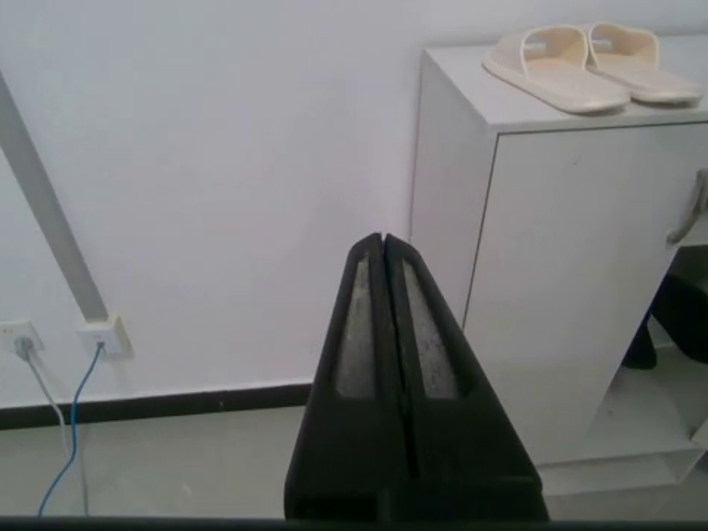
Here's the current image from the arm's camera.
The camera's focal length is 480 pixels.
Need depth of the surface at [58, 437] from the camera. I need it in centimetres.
108.7 centimetres
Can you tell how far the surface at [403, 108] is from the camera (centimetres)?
79.3 centimetres
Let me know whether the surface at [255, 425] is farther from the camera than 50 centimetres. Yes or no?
yes
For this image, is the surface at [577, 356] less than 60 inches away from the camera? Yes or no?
yes
